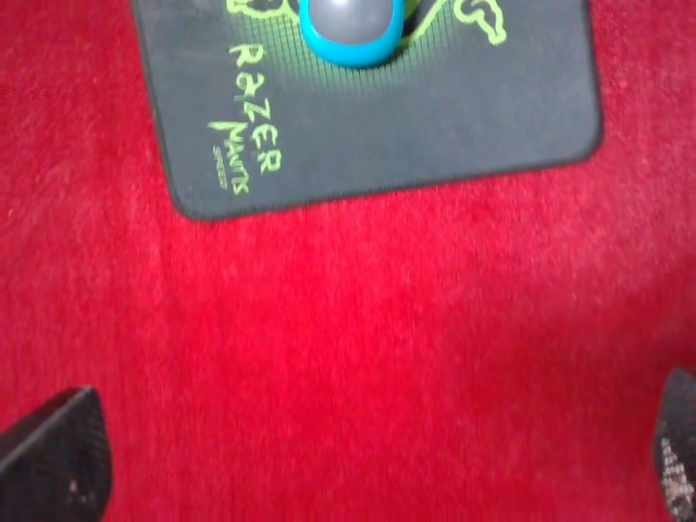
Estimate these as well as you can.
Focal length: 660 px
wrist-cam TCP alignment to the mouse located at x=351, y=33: Left: 0.004 m; up: 0.052 m.
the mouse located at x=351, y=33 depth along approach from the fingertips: 0.255 m.
